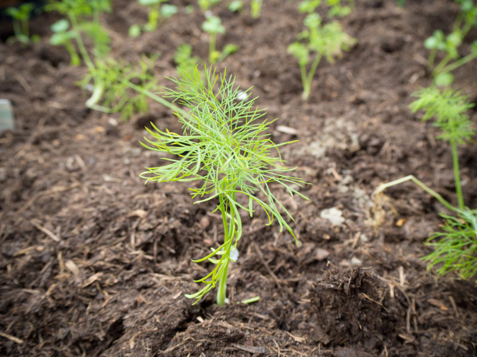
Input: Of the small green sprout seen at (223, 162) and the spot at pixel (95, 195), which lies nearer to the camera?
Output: small green sprout seen at (223, 162)
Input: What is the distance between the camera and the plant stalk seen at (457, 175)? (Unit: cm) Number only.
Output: 31.1
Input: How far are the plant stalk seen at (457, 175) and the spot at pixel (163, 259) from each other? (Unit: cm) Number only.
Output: 21.7
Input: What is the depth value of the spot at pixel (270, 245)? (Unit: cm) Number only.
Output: 29.1
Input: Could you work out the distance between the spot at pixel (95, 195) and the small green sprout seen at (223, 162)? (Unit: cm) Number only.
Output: 13.9
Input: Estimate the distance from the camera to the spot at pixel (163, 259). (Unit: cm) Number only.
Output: 28.4
